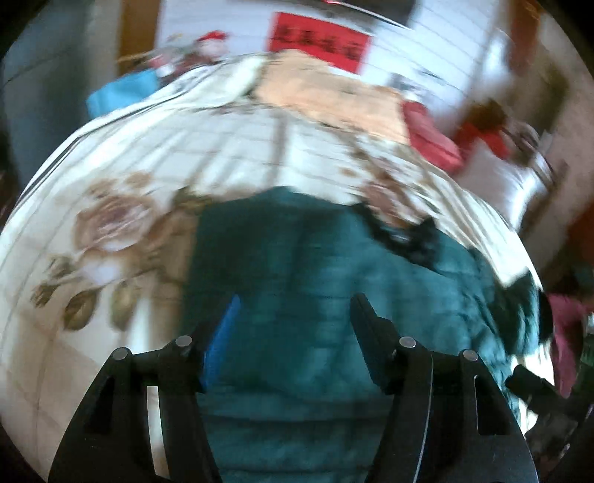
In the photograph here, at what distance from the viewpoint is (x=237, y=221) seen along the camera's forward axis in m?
0.24

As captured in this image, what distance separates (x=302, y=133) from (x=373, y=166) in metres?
0.20

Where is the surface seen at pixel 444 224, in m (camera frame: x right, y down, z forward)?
(0.329, -0.041, 0.422)

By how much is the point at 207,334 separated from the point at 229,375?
10.0 cm

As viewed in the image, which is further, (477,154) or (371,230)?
(477,154)

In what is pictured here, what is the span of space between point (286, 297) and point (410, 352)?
14.9 centimetres

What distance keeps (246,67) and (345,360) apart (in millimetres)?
994

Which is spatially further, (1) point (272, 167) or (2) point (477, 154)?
(2) point (477, 154)

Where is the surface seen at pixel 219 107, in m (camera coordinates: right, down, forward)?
(-0.236, -0.434, 0.612)

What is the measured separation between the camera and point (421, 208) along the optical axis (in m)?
0.41

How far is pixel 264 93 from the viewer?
73.3 centimetres

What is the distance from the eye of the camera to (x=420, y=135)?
0.81m

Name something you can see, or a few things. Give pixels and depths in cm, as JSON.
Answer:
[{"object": "jacket", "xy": [316, 279], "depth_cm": 22.8}]

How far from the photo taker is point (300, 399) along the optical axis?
150mm

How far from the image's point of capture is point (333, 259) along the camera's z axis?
0.816ft

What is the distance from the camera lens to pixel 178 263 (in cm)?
23.4

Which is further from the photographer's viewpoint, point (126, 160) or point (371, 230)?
point (126, 160)

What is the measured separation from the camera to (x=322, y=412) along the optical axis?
145 millimetres
